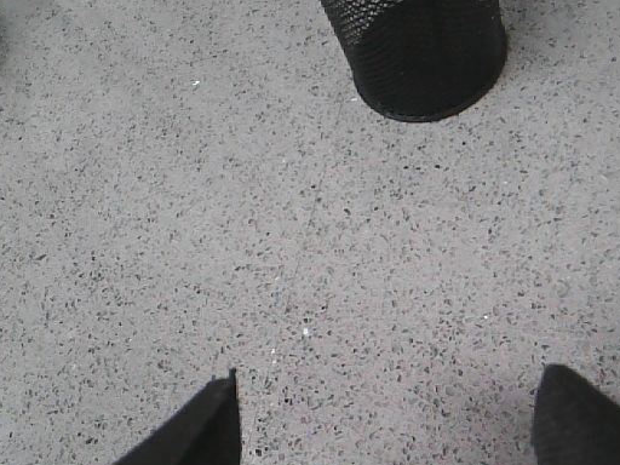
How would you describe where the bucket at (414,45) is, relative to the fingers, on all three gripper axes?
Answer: right by 1.3cm, then up by 6.6cm, then forward by 17.7cm
